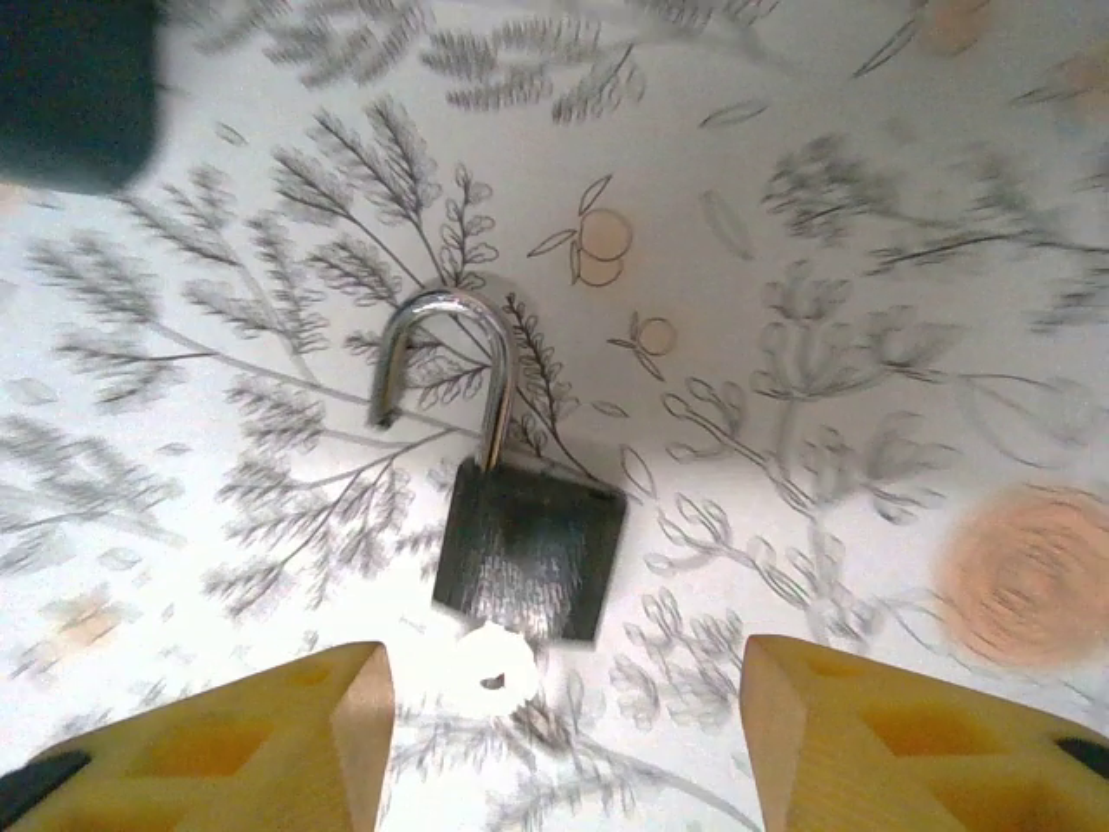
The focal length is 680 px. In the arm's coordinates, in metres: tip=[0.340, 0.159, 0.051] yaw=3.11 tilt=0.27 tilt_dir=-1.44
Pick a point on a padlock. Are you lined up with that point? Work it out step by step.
Padlock: pixel (527, 552)
Where the gripper would land: (572, 582)
Error right in the image ≈ -0.008 m
Error up in the image ≈ 0.007 m
Image right, in the arm's axes = (cos(yaw), sin(yaw)) = (cos(3.11), sin(3.11)) = (-1.000, 0.032)
Image up, in the arm's axes = (-sin(yaw), cos(yaw)) = (-0.032, -1.000)
Move = error right × image right + error up × image up = -0.008 × (-1.000, 0.032) + 0.007 × (-0.032, -1.000) = (0.008, -0.007) m
New position = tip + move = (0.340, 0.159) + (0.008, -0.007) = (0.348, 0.152) m
Distance to move = √(0.008² + (-0.007)²) = 0.011 m
Lined up (within 0.02 m)? 0.011 < 0.02, so yes
